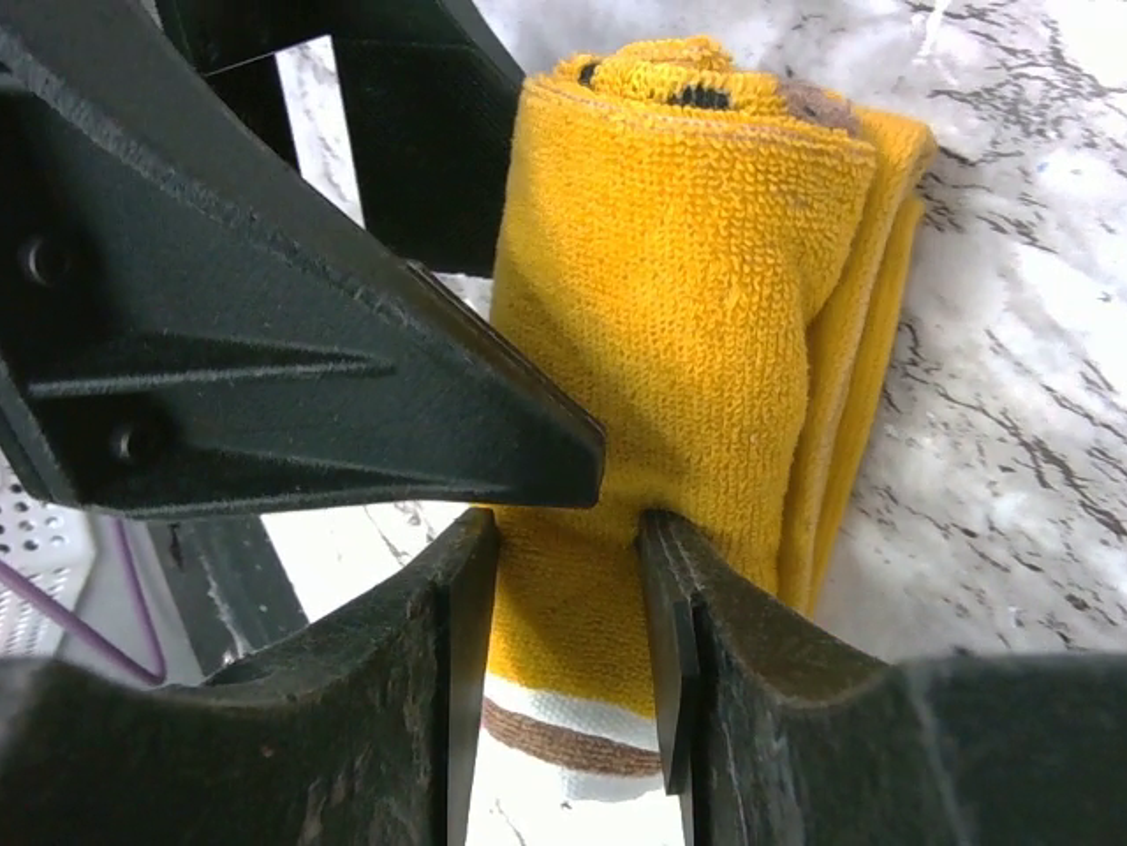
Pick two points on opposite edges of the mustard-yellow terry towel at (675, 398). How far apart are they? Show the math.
Actual size ≈ 12.2 cm
Opposite edges: (604, 776), (737, 71)
Apparent size = √((737 − 604)² + (776 − 71)²) = 717 px
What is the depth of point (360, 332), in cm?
10.4
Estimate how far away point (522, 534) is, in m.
0.14
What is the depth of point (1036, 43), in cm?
12.0
